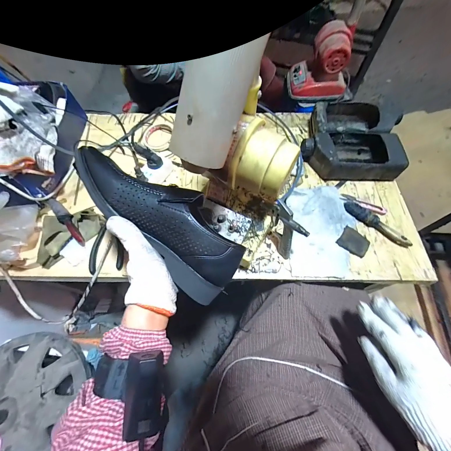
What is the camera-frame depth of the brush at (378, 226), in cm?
49.9
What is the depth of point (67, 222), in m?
0.487
